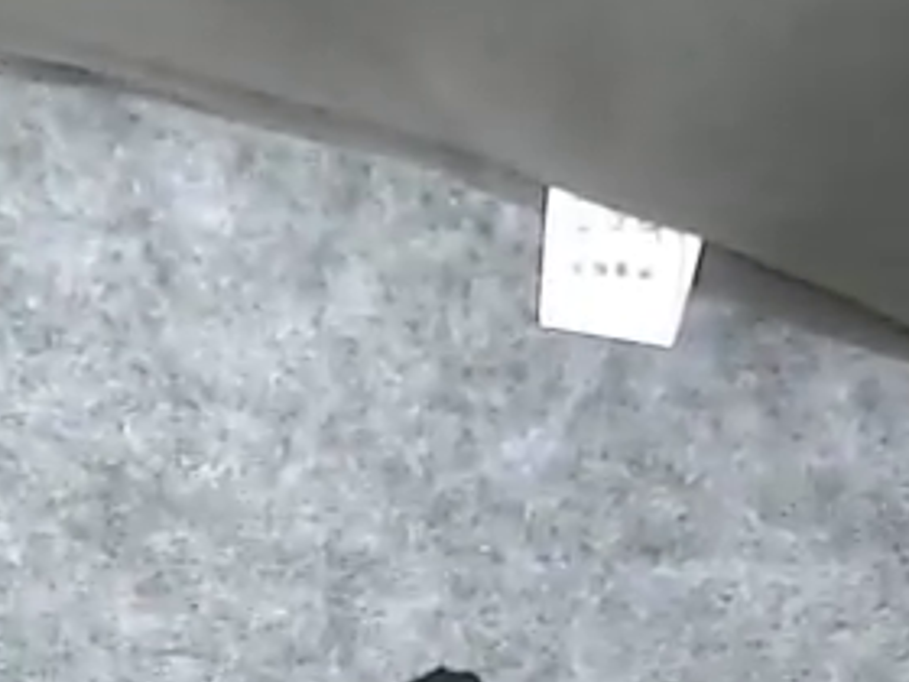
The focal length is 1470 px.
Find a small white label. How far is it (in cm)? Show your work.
Pixel: (618, 264)
Edges: (540, 257), (691, 282)
Apparent size = √((691 − 540)² + (282 − 257)²) = 153 px
True size ≈ 1.6 cm
Depth = focal length × true size / apparent size = 1470 × 1.6 / 153 = 15.4 cm
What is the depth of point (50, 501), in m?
0.181
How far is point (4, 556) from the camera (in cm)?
18.6
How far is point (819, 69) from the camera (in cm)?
14.7
